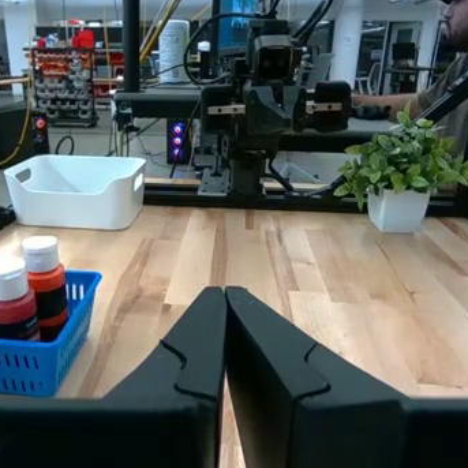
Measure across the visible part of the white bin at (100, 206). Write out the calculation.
True size ≈ 19.7 cm
Opposite edges: (9, 188), (142, 195)
Size in the image = √((142 − 9)² + (195 − 188)²) = 133 px
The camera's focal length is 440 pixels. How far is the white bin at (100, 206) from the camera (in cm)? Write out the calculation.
Depth = focal length × true size ÷ size in the image = 440 × 19.7 ÷ 133 = 65.2 cm
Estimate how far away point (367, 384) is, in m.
0.06
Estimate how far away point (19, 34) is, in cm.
435.8
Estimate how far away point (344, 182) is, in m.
0.69
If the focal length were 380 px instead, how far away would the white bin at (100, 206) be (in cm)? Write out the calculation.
Depth = focal length × true size ÷ size in the image = 380 × 19.7 ÷ 133 = 56.3 cm
